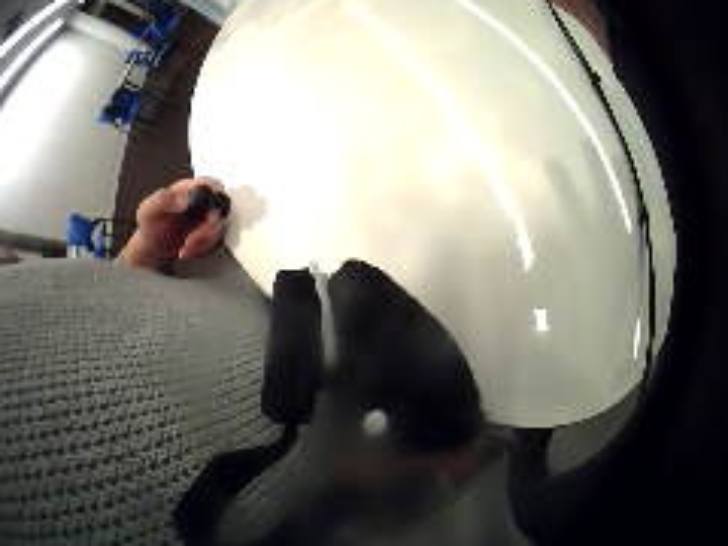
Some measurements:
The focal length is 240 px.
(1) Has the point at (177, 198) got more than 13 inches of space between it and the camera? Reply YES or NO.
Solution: NO
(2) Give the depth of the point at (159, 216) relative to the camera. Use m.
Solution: 0.188 meters
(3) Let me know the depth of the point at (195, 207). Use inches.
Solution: 7.3 inches
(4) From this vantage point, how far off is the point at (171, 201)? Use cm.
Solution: 17.7 centimeters
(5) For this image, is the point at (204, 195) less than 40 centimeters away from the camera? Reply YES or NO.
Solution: YES
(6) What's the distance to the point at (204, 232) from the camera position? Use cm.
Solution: 20.5 centimeters
